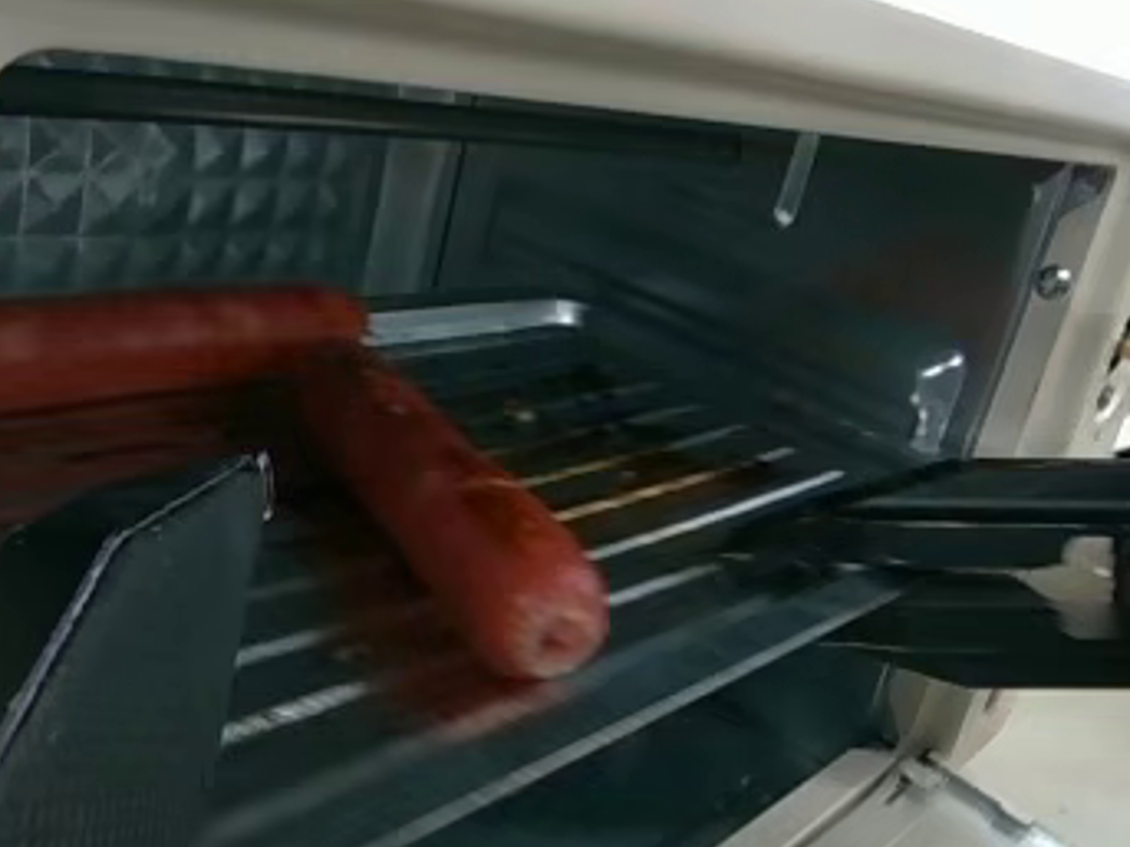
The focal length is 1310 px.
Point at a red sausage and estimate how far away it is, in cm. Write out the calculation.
Position in the image: (512, 575)
Edge pixels: (398, 549), (503, 469)
Apparent size = sqrt((503 - 398)**2 + (549 - 469)**2) = 132 px
Actual size ~ 2.3 cm
Depth = focal length * actual size / apparent size = 1310 * 2.3 / 132 = 22.8 cm
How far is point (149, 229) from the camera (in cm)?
33.7
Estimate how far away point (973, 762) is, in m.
0.38
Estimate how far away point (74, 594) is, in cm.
7.5
